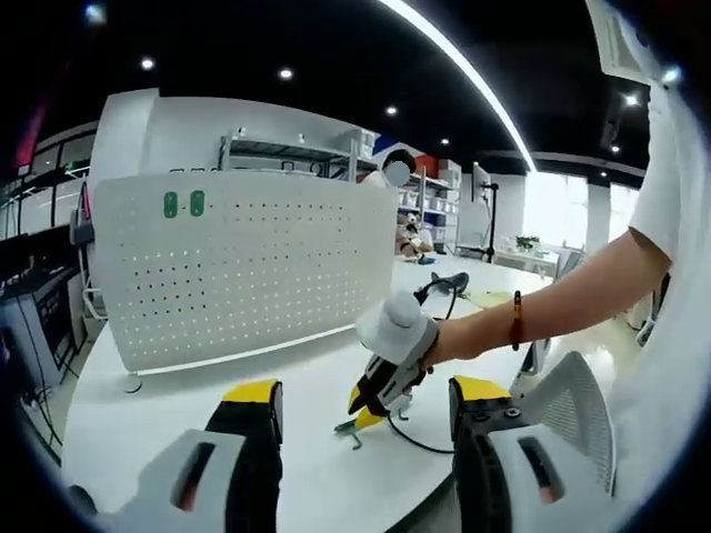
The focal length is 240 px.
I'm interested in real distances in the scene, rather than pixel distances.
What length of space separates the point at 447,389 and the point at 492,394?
358mm

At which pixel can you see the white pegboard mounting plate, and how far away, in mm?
(239,271), 403 mm

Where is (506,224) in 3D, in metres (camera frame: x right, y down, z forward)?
(3.574, -1.152, 4.944)

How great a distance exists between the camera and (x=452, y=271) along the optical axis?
139.3 centimetres

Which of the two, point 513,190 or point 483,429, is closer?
point 483,429

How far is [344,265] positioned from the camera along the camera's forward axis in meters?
0.567

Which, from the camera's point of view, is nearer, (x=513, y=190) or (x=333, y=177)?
(x=333, y=177)

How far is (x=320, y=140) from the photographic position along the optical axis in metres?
2.987

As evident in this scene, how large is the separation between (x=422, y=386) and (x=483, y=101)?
3.952 m

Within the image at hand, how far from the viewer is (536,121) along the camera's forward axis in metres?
2.538

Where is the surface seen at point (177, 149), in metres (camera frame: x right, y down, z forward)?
(-2.070, -1.371, 1.751)

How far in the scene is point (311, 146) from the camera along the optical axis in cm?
238.1

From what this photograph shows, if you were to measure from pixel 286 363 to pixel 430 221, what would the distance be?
4.547m

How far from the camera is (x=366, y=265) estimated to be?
61.2 cm

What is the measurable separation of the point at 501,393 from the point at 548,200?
6.138 m

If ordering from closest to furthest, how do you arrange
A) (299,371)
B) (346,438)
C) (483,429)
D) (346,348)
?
(483,429) < (346,438) < (299,371) < (346,348)

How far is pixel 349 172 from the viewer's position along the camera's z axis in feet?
8.724

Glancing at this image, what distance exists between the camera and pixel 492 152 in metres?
4.483
